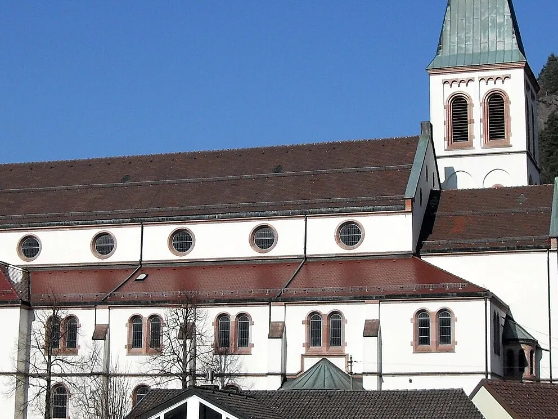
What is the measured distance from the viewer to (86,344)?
54560mm

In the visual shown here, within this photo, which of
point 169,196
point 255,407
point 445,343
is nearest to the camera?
point 255,407

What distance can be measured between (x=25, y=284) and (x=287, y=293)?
13.2 m

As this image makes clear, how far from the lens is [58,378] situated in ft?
177

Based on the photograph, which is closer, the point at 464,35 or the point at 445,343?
the point at 445,343

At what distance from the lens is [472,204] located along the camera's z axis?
55.8 meters

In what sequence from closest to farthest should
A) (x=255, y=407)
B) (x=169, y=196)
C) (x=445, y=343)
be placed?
(x=255, y=407), (x=445, y=343), (x=169, y=196)

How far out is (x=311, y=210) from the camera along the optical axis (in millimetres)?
54917

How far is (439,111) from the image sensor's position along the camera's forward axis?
63.0 m

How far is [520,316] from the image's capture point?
2047 inches

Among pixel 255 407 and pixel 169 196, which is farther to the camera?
pixel 169 196

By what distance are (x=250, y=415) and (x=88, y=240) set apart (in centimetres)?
2716

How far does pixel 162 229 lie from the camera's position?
5715cm

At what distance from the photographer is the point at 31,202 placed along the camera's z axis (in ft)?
199

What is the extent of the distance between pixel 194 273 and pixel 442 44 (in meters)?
19.2

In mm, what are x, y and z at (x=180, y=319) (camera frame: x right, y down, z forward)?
(-4230, 4711, 52626)

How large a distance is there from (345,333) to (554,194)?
11.5 meters

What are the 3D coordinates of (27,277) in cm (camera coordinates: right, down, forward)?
(-1186, 323, 5754)

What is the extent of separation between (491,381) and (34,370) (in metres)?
25.1

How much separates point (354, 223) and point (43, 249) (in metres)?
15.5

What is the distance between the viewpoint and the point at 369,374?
4979cm

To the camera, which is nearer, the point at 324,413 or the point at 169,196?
the point at 324,413

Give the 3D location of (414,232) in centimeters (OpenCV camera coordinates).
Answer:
(593, 102, 5338)
